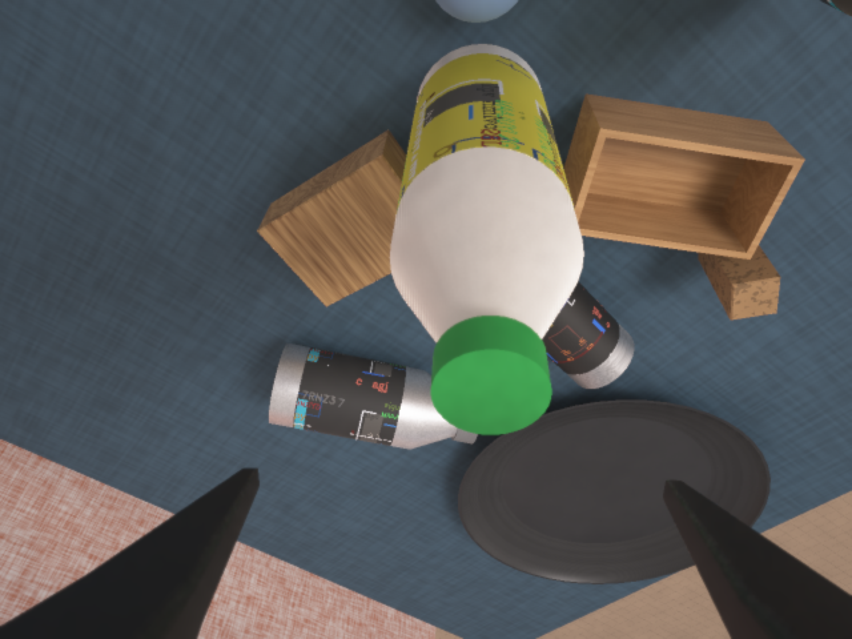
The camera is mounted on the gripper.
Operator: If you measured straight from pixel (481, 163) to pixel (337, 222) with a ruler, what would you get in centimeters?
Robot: 14.1
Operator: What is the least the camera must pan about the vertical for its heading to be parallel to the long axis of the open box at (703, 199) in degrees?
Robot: 86
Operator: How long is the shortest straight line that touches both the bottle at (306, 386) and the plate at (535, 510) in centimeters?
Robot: 2.1
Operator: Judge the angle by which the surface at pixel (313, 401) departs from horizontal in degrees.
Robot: 31
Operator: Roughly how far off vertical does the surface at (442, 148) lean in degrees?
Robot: 0
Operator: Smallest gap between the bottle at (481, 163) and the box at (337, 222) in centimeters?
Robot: 1.2
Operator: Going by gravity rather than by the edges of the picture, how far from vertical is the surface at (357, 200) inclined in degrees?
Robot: 90
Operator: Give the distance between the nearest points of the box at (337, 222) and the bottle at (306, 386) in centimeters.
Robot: 4.6
